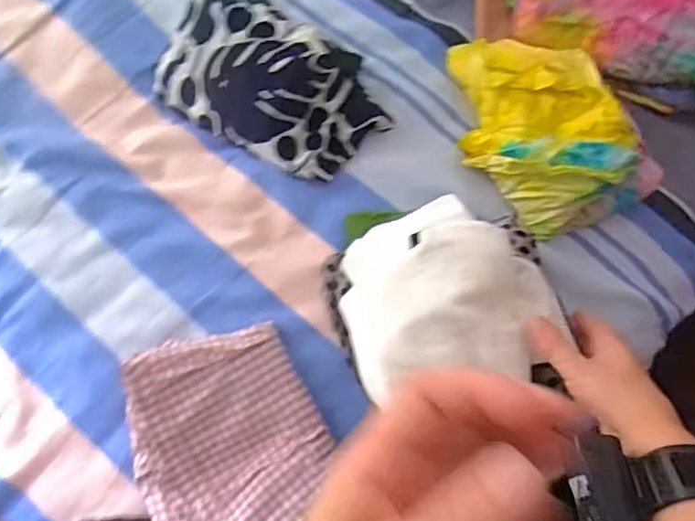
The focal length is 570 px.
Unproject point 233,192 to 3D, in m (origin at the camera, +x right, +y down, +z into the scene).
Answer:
(-0.132, -0.077, 0.642)

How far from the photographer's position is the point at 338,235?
65.1 cm

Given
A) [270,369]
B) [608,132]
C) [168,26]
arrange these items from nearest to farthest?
[270,369]
[608,132]
[168,26]

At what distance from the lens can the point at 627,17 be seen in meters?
0.683

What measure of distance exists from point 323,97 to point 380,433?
51.3cm

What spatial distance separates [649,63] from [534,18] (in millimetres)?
130

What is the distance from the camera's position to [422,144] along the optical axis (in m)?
0.682

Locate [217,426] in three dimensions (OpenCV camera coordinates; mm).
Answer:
(-129, 163, 539)

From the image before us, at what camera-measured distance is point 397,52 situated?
0.712 meters

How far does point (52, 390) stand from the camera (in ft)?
1.847

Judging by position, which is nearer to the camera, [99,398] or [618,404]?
[618,404]

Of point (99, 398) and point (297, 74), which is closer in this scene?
point (99, 398)

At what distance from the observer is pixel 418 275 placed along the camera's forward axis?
0.512 meters

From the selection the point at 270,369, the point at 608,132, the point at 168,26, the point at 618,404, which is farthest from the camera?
the point at 168,26

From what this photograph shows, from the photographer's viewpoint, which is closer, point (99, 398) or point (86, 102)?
point (99, 398)

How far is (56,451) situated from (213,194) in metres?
0.326

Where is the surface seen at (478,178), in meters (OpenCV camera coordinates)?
(0.140, -0.088, 0.666)

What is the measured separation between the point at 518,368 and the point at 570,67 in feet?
1.112

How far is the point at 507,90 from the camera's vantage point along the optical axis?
0.645m

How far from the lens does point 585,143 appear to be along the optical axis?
620 mm

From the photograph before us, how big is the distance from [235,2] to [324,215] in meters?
0.267

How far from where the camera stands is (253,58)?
643 millimetres

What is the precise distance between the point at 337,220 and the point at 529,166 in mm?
202
